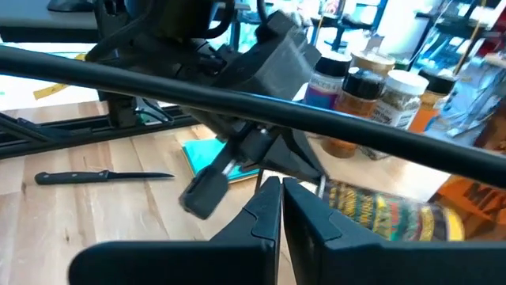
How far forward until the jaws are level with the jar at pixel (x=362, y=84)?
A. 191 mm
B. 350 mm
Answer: A
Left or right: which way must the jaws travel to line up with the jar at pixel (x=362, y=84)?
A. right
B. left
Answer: A
